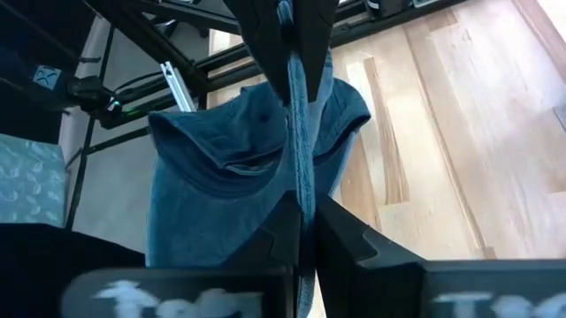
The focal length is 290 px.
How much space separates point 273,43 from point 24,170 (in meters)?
2.092

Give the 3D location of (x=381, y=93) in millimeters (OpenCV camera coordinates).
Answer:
(150, -96, 433)

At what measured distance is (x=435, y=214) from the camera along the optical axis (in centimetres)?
34.8

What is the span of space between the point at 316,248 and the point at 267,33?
0.080 metres

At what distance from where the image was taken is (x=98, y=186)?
1880 millimetres

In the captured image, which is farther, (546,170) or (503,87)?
(503,87)

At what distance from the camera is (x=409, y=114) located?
0.404 meters

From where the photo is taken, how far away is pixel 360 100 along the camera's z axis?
393mm

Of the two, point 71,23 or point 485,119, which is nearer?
point 485,119

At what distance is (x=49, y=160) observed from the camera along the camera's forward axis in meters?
1.758

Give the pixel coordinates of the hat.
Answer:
(239, 168)

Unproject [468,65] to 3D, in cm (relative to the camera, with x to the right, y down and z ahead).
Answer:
(25.8, -12.6, 39.4)

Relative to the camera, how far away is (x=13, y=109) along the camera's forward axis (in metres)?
1.806

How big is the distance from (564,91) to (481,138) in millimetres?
103

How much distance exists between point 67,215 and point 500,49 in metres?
2.159

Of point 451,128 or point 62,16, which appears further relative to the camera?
point 62,16

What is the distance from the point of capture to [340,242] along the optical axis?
0.231 feet

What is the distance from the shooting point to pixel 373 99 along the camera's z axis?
434 mm
